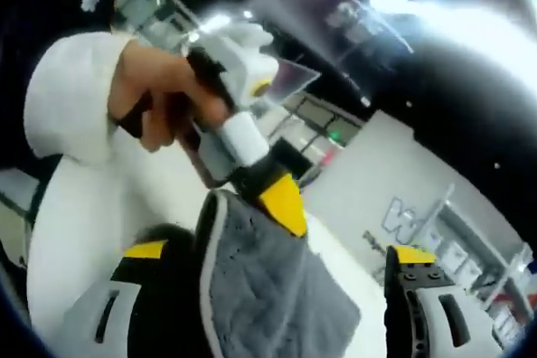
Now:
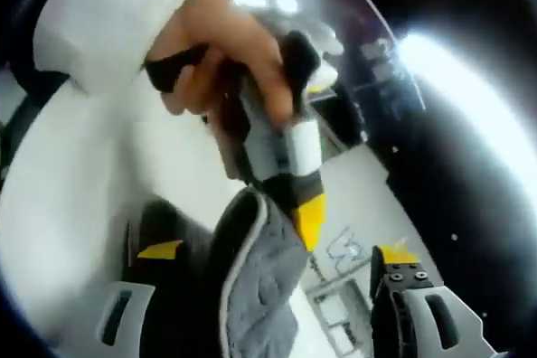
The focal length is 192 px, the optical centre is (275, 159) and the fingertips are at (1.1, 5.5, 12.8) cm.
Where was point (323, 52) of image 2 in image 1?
[258, 47]
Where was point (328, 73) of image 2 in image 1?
[267, 64]
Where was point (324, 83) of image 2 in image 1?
[268, 74]
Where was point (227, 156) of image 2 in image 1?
[199, 169]
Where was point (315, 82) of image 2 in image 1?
[259, 77]
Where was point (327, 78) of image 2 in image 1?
[268, 68]
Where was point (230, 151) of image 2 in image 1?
[201, 164]
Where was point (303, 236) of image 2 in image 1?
[281, 221]
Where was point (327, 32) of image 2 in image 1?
[251, 30]
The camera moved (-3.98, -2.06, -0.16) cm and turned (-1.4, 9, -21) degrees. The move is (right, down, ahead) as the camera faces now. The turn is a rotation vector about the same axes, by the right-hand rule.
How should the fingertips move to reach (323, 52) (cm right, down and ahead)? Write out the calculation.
Match in image 1: (258, 47)
Lens distortion: large, but it mostly cancels out here
With the camera's turn undone = (258, 47) rotated by (1.4, -9, 21) degrees = (271, 35)
Disparity in x = 271 - 323 = -52 px
Pixels from centre = 271 - 275 = -4 px
Depth = (focal length * move right - pixels from centre * move ahead) / disparity = (192 * (-3.98) - (-4) * (-0.16)) / (-52) = (-764.16 - 0.64) / (-52) = -764.8 / (-52) = 14.7 cm
Right of the camera ~ 4.2 cm
Down from the camera ~ -9.4 cm
From the fingertips = (right, down, depth) - fingertips = (4.2, -9.4, 14.7) - (1.1, 5.5, 12.8) = (3.1, -14.9, 1.9) cm
Between the fingers? no
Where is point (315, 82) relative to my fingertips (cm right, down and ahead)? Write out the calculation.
Match in image 1: (259, 77)
Lens distortion: small
With the camera's turn undone = (259, 77) rotated by (1.4, -9, 21) degrees = (261, 65)
Disparity in x = 261 - 315 = -54 px
Pixels from centre = 261 - 275 = -14 px
Depth = (focal length * move right - pixels from centre * move ahead) / disparity = (192 * (-3.98) - (-14) * (-0.16)) / (-54) = (-764.16 - 2.24) / (-54) = -766.4 / (-54) = 14.2 cm
Right of the camera ~ 3.2 cm
Down from the camera ~ -6.1 cm
From the fingertips = (right, down, depth) - fingertips = (3.2, -6.1, 14.2) - (1.1, 5.5, 12.8) = (2.1, -11.6, 1.4) cm
Between the fingers? no
